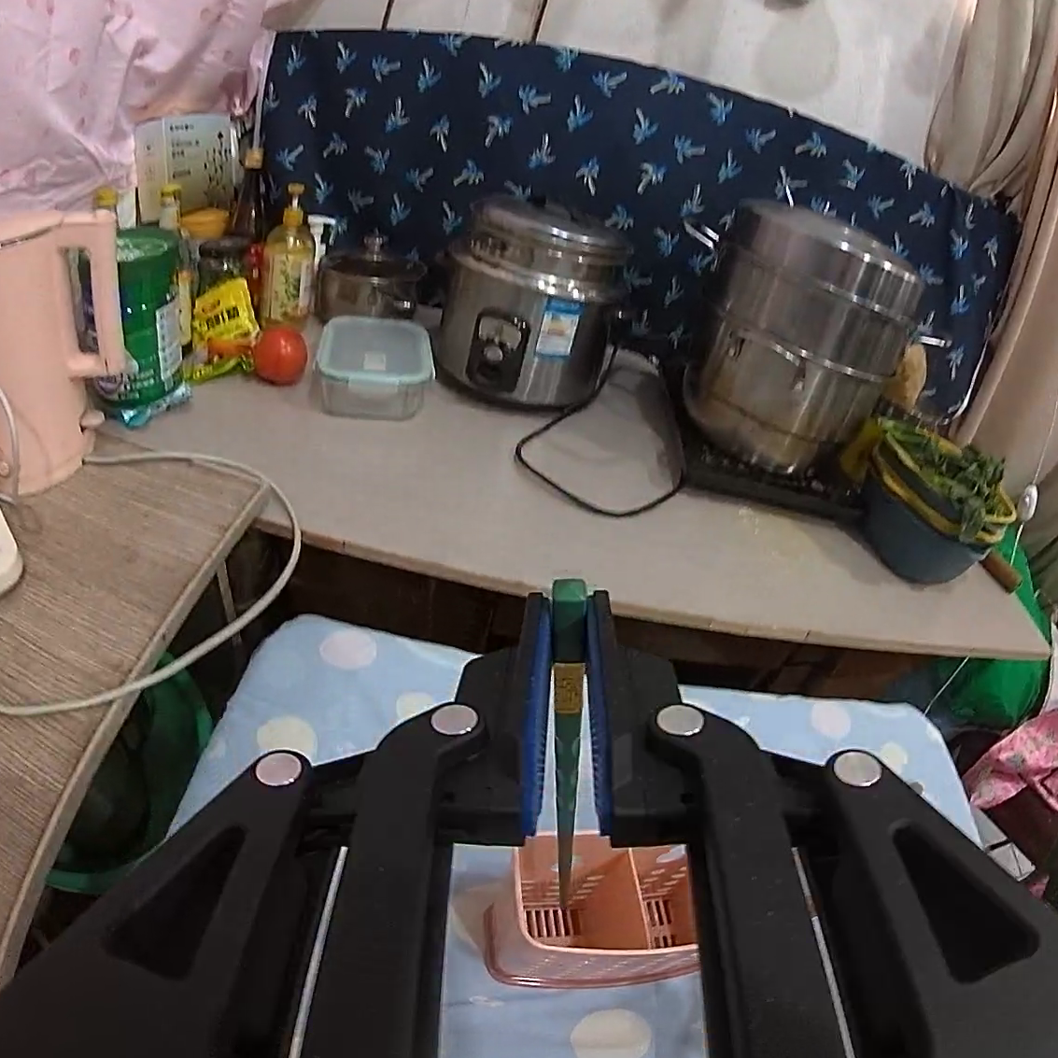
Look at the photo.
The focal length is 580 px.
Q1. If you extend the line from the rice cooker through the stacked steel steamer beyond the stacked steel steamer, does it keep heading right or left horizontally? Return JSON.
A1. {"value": "right"}

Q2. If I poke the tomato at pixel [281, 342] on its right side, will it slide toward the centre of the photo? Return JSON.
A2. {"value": "no"}

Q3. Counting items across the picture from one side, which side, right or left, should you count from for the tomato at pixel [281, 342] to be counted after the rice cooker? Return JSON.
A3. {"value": "right"}

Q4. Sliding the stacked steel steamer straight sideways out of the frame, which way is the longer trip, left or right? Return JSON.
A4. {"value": "left"}

